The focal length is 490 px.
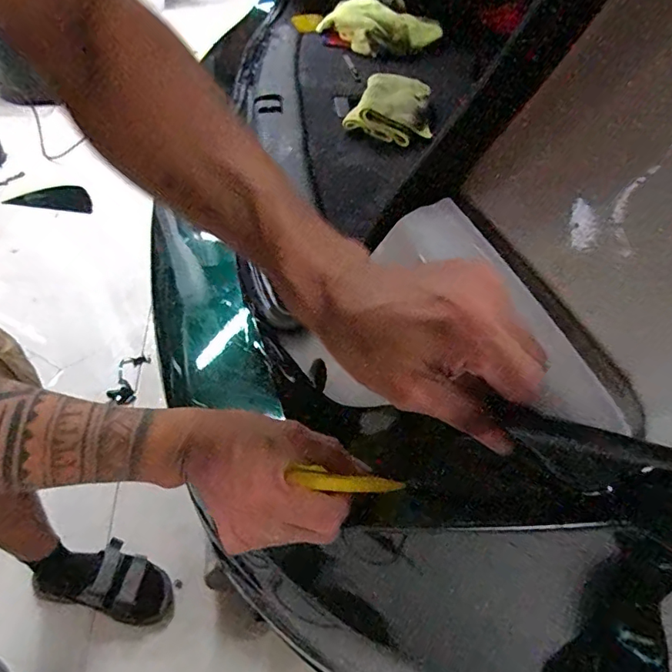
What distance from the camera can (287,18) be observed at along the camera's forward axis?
1.151 metres

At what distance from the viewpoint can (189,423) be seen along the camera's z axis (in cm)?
30.1

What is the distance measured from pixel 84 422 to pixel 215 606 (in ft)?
2.514

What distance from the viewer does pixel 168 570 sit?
92.4cm

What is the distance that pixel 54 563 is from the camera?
2.860 ft

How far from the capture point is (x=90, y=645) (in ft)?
2.785

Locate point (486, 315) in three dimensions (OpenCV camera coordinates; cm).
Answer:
(5.9, -0.8, 19.2)

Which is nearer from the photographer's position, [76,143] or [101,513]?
[101,513]

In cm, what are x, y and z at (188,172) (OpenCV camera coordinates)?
(-7.5, -8.3, 25.5)

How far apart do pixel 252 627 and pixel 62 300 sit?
1.159 metres

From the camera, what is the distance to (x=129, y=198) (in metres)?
1.941

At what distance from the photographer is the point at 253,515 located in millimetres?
269

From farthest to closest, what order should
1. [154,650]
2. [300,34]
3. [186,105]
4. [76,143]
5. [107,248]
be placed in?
[76,143] → [107,248] → [300,34] → [154,650] → [186,105]

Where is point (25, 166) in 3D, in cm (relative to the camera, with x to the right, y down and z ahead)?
(-117.9, -64.3, 192.0)

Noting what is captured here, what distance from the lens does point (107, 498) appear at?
92.3 cm

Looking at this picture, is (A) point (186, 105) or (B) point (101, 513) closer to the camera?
(A) point (186, 105)

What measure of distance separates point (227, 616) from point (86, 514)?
0.314 metres

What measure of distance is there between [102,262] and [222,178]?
5.845 ft

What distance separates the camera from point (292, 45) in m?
1.104

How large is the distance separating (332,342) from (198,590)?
0.867 metres

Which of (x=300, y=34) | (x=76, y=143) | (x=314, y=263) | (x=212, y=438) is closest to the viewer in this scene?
(x=314, y=263)

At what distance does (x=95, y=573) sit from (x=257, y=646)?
1.041 ft

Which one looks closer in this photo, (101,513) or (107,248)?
(101,513)
